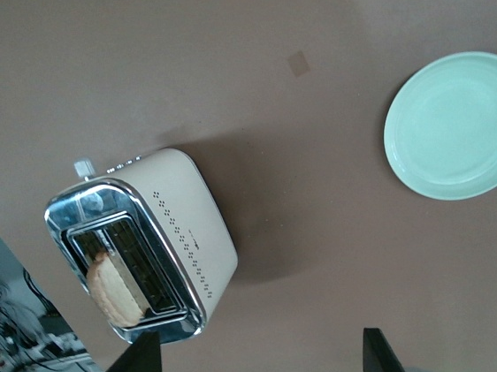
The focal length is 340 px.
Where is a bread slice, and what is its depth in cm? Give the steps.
Pixel: (115, 290)
Endpoints: (95, 261), (136, 324)
Span in pixels = sqrt((136 - 95)**2 + (324 - 261)**2) = 75 px
True span ~ 9.9 cm
Depth = focal length * true span / span in pixels = 340 * 9.9 / 75 = 44.9 cm
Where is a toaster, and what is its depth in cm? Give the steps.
Pixel: (148, 213)
Endpoints: (108, 170), (191, 336)
Span in pixels = sqrt((191 - 108)**2 + (336 - 170)**2) = 186 px
True span ~ 24.6 cm
Depth = focal length * true span / span in pixels = 340 * 24.6 / 186 = 45.0 cm
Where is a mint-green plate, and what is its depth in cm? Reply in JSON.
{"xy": [462, 120], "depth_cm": 47.5}
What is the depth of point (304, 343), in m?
0.680
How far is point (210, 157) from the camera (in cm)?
55.8
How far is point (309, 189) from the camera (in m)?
0.554
